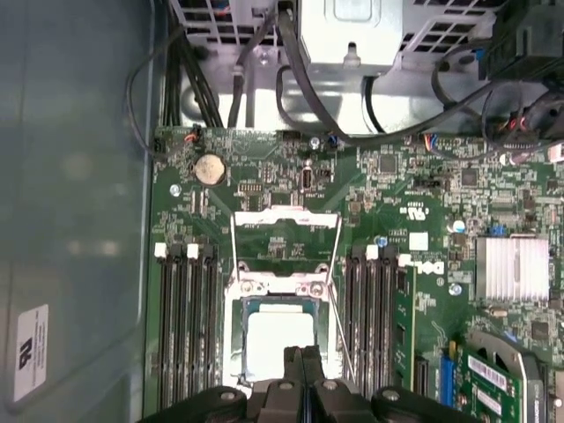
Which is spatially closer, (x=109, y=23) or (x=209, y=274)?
(x=109, y=23)

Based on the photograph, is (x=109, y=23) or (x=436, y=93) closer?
(x=109, y=23)

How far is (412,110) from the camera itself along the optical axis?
26.0 cm

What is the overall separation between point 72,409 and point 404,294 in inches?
7.38

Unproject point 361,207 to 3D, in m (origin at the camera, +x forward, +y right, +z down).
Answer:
(0.243, 0.056, -0.006)

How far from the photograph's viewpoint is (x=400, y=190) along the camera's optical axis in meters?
0.244

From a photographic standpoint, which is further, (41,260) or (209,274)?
(209,274)

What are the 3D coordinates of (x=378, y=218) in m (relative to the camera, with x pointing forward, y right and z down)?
(0.243, 0.068, 0.002)

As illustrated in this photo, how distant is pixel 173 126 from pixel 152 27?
0.217 feet

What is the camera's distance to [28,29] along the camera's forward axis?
122 mm

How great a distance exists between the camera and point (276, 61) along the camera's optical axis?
25.8 centimetres

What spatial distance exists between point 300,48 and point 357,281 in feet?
0.490

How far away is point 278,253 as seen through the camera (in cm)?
24.0

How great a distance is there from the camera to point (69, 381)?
0.152m

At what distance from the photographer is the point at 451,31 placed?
0.740 feet

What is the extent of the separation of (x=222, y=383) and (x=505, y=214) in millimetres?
229

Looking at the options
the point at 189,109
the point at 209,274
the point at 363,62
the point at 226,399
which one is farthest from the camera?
the point at 189,109

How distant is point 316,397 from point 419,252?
0.168m

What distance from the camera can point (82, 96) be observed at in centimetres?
15.6

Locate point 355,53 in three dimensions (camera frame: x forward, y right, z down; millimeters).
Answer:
(163, 35, -77)

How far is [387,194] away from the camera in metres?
0.244

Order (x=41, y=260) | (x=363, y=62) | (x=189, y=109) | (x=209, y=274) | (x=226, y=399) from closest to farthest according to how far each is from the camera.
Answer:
1. (x=226, y=399)
2. (x=41, y=260)
3. (x=363, y=62)
4. (x=209, y=274)
5. (x=189, y=109)

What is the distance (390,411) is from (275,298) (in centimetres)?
14.4
